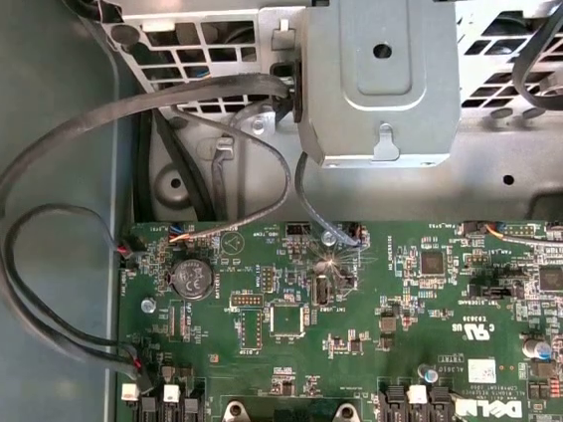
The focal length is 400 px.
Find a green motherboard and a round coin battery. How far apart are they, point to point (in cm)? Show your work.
Green motherboard: pixel (324, 328), depth ≈ 20.1 cm
Round coin battery: pixel (190, 279), depth ≈ 20.2 cm
Offset in the image plane ≈ 7.3 cm
Depth offset = 20.2 − 20.1 = 0.1 cm
Straight-line distance = √(offset in the image plane² + depth offset²) = √(7.3² + 0.1²) = 7.3 cm
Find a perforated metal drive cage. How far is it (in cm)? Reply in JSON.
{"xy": [267, 20], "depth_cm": 14.0}
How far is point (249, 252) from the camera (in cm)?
20.8
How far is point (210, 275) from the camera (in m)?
0.202
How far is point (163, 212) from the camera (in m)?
0.231
